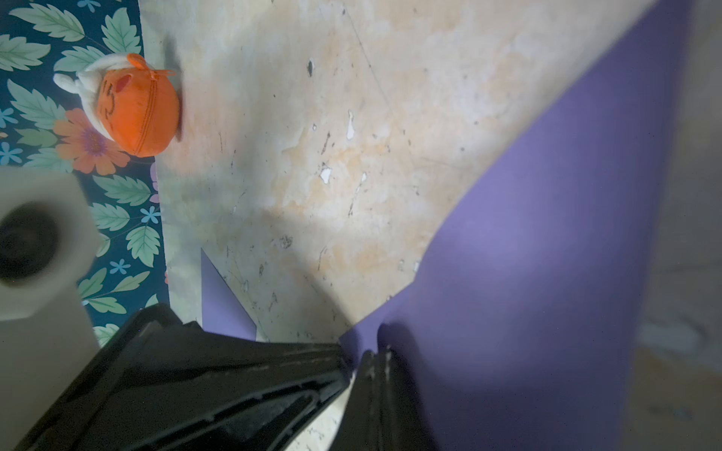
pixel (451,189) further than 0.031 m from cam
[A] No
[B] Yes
B

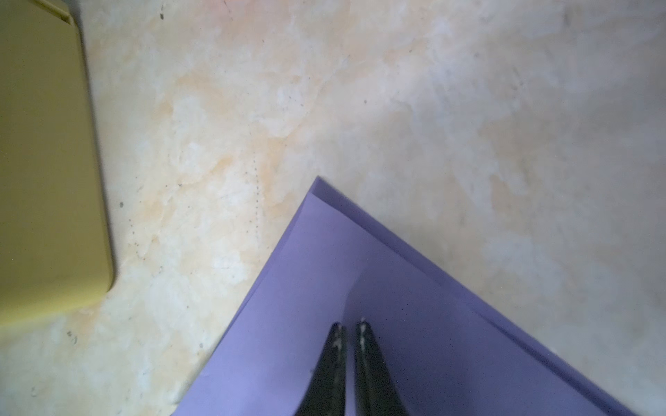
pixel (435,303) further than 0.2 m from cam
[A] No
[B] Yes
A

